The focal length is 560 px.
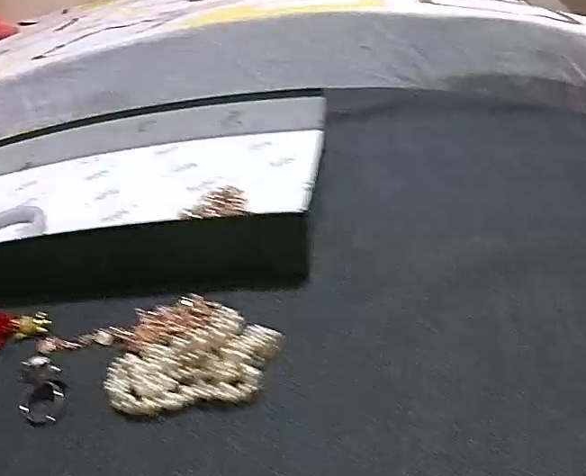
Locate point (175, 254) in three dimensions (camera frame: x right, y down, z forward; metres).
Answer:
(-0.056, 0.006, 0.262)

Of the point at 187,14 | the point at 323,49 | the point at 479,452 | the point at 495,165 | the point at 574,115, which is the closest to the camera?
the point at 479,452

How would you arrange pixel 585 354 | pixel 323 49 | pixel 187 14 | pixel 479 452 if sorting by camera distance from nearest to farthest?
pixel 479 452 < pixel 585 354 < pixel 323 49 < pixel 187 14

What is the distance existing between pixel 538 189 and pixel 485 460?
0.226 m

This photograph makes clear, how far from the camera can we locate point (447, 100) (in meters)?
0.534

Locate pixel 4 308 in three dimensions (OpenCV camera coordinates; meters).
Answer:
(-0.161, 0.030, 0.277)

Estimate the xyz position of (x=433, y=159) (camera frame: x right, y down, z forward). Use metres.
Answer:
(0.098, -0.059, 0.387)

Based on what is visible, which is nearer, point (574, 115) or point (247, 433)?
point (247, 433)

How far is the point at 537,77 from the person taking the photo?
542mm

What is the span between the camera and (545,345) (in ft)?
0.683

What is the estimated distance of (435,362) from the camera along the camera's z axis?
206 millimetres

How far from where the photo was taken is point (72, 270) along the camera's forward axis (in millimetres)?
271

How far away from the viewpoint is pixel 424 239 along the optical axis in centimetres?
28.6

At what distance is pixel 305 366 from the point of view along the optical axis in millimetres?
211

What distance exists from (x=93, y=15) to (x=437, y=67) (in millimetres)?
1066

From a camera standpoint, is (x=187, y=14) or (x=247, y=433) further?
(x=187, y=14)

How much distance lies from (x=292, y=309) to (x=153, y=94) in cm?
45.7

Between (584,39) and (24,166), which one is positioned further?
(584,39)

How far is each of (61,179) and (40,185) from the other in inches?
0.74

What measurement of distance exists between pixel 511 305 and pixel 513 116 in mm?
320

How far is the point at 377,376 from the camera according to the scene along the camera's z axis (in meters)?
0.203

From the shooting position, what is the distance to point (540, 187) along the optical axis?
0.339 metres

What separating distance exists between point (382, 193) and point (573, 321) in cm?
15.0
